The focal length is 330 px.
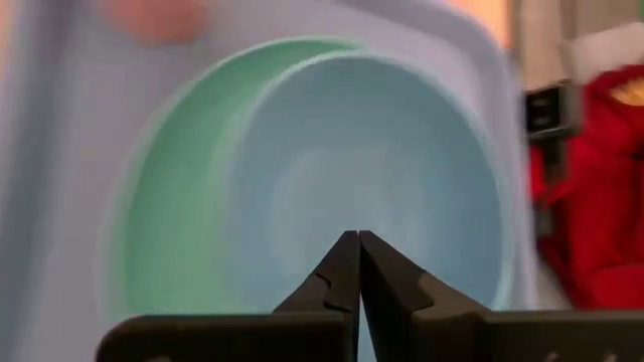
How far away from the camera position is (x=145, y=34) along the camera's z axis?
6.92 inches

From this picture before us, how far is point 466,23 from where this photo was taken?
0.279 m

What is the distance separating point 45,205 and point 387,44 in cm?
23.7

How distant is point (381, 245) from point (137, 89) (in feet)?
0.511

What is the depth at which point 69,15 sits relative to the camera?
0.531 feet

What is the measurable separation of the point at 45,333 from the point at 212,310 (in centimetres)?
7.1

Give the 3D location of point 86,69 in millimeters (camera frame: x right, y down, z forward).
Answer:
(-120, -58, 161)

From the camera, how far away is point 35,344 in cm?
14.2

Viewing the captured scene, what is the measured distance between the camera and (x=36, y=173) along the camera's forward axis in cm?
14.5

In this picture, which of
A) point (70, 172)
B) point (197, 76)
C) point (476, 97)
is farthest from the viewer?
point (476, 97)

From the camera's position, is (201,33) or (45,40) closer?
(45,40)

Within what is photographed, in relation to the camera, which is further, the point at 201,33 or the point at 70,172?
the point at 201,33

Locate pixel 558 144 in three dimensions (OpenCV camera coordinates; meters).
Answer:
(0.217, -0.038, 0.299)

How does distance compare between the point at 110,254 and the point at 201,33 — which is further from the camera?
the point at 201,33

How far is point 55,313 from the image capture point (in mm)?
146

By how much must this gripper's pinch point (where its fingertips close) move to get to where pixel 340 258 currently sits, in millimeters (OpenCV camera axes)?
(-6, 0, -27)

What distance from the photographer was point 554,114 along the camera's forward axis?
28.9 centimetres

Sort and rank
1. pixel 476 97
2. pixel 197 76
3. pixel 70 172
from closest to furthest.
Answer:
pixel 70 172 < pixel 197 76 < pixel 476 97

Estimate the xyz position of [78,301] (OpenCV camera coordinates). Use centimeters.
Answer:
(-11.5, 5.4, 15.0)

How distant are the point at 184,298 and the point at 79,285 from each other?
0.154 ft

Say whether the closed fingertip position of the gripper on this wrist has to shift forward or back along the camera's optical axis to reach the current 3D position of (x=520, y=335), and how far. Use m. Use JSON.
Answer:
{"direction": "back", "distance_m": 0.074}

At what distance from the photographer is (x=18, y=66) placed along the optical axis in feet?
0.493

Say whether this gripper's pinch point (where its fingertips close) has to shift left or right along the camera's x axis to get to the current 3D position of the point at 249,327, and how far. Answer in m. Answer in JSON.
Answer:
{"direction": "left", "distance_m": 0.018}

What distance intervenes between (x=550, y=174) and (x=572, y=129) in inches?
1.78

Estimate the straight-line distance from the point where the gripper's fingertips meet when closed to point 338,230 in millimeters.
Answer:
83

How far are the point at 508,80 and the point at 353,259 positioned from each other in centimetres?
27.8

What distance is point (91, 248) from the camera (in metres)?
0.155
